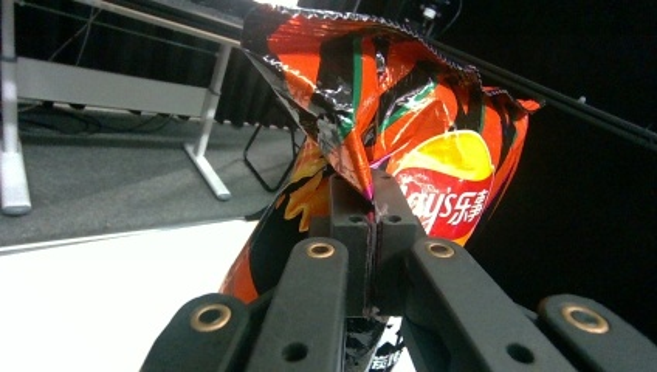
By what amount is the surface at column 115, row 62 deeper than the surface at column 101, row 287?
Depth-wise, the surface at column 115, row 62 exceeds the surface at column 101, row 287 by 1.31 meters.
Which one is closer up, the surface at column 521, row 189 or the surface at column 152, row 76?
Between the surface at column 521, row 189 and the surface at column 152, row 76, the lens is nearest to the surface at column 521, row 189.
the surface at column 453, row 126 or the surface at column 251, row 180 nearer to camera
From the camera's viewpoint, the closer of the surface at column 453, row 126 and the surface at column 251, row 180 is the surface at column 453, row 126.
